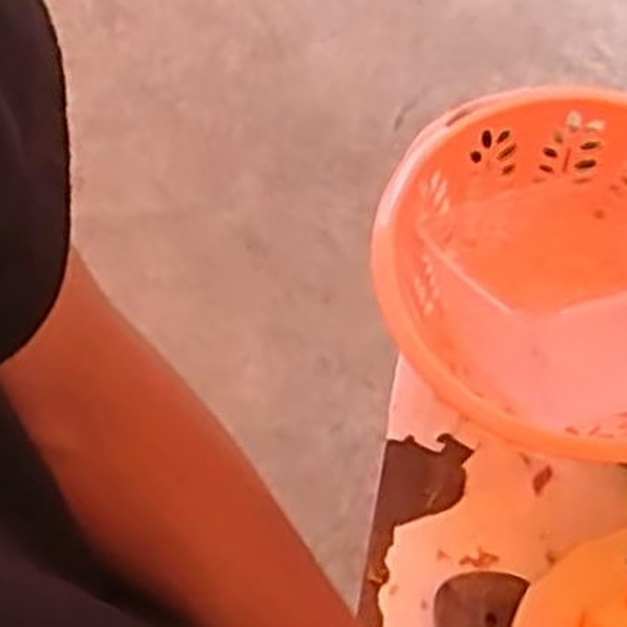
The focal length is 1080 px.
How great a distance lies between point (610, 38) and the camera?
172.6 centimetres

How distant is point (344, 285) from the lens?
1.561 metres

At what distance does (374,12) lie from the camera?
1.794m

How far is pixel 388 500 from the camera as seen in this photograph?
663 millimetres

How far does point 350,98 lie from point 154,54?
33.6cm

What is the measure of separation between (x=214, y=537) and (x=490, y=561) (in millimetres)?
305

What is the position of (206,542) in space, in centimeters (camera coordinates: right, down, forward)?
(-3.8, 8.2, 38.0)

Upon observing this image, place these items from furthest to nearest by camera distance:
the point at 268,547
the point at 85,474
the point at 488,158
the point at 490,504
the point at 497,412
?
the point at 488,158
the point at 490,504
the point at 497,412
the point at 268,547
the point at 85,474

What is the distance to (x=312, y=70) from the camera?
173.7 centimetres

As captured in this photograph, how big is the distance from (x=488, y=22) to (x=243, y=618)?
1.480 meters

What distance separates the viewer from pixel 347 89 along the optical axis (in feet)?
5.620

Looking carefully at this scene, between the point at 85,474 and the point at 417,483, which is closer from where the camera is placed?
the point at 85,474

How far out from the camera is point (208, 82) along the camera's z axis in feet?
5.760

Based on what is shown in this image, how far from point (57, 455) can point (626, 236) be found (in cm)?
53.0

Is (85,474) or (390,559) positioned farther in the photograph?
(390,559)

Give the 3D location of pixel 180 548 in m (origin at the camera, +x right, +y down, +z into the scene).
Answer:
(-0.047, 0.083, 0.374)

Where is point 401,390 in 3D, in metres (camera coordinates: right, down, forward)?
(0.055, 0.050, 0.696)

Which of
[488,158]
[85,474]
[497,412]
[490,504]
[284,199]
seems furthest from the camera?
[284,199]

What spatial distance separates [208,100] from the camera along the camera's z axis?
1746 millimetres

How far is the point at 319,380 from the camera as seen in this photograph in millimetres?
1514

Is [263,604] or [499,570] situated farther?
[499,570]

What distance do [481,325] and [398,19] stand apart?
1.165 metres

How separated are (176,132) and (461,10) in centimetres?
48.9
